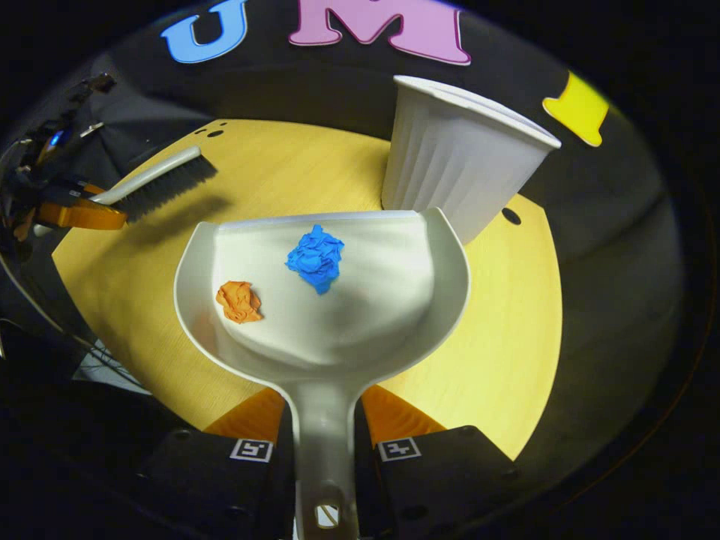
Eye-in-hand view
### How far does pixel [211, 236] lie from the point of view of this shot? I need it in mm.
Approx. 176 millimeters.

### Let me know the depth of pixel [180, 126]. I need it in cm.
Approx. 50.6 centimeters.

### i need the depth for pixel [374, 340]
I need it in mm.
Approx. 160 millimeters.

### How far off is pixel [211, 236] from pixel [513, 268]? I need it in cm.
Approx. 41.1 centimeters.

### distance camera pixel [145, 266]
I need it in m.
Approx. 0.260 meters.

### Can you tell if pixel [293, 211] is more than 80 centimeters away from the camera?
No.

